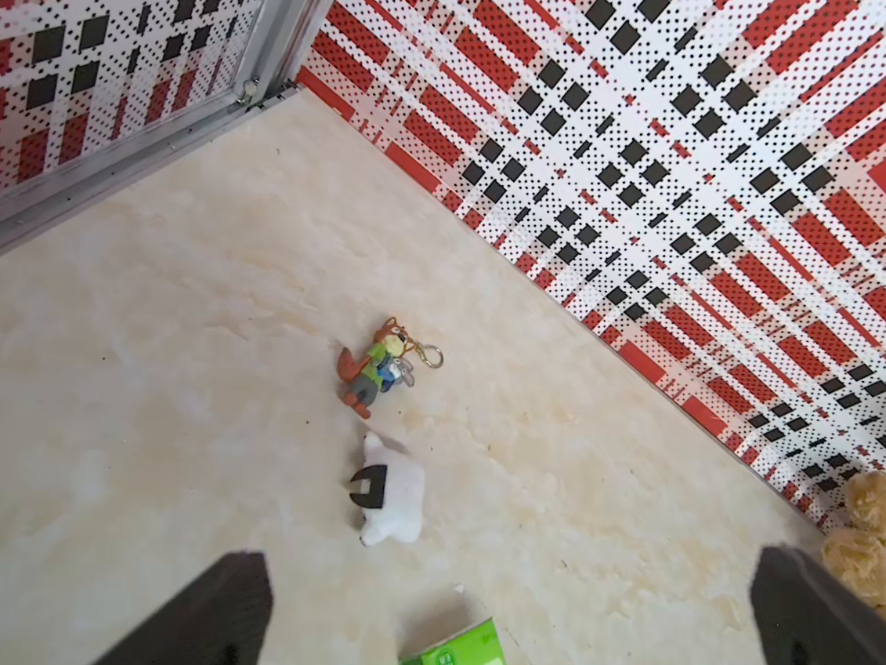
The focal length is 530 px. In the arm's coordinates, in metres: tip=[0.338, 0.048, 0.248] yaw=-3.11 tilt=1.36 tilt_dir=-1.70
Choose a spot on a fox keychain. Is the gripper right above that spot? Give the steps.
Fox keychain: pixel (368, 373)
Where the gripper would land: below the picture
Offset right in the picture ≈ 0.041 m
Offset up in the picture ≈ 0.199 m
Picture right, in the arm's axes = (cos(yaw), sin(yaw)) = (cos(-3.11), sin(-3.11)) = (-1.000, -0.032)
Picture up, in the arm's axes = (-sin(yaw), cos(yaw)) = (0.032, -1.000)
Move = offset right · picture right + offset up · picture up = 0.041 · (-1.000, -0.032) + 0.199 · (0.032, -1.000) = (-0.035, -0.200) m
New position = tip + move = (0.338, 0.048) + (-0.035, -0.200) = (0.303, -0.152) m
Distance to move = √((-0.035)² + (-0.200)²) = 0.203 m
Lined up (within 0.02 m)? 0.203 ≥ 0.02, so no
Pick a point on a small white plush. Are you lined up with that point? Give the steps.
Small white plush: pixel (388, 501)
Where the gripper would land: below the picture
Offset right in the picture ≈ 0.070 m
Offset up in the picture ≈ 0.117 m
Picture right, in the arm's axes = (cos(yaw), sin(yaw)) = (cos(-3.11), sin(-3.11)) = (-1.000, -0.032)
Picture up, in the arm's axes = (-sin(yaw), cos(yaw)) = (0.032, -1.000)
Move = offset right · picture right + offset up · picture up = 0.070 · (-1.000, -0.032) + 0.117 · (0.032, -1.000) = (-0.066, -0.119) m
New position = tip + move = (0.338, 0.048) + (-0.066, -0.119) = (0.272, -0.071) m
Distance to move = √((-0.066)² + (-0.119)²) = 0.136 m
Lined up (within 0.02 m)? 0.136 ≥ 0.02, so no
